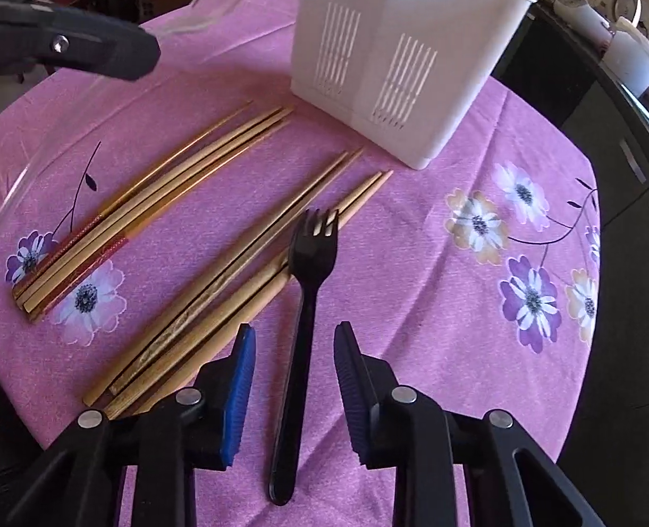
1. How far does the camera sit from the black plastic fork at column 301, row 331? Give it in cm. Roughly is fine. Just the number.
16
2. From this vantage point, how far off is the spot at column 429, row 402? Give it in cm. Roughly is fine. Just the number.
8
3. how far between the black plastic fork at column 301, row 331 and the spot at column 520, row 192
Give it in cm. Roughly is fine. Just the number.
24
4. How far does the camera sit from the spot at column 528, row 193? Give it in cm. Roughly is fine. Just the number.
26
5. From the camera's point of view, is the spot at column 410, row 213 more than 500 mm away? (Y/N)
N
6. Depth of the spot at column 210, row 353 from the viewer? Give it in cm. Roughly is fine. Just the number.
15
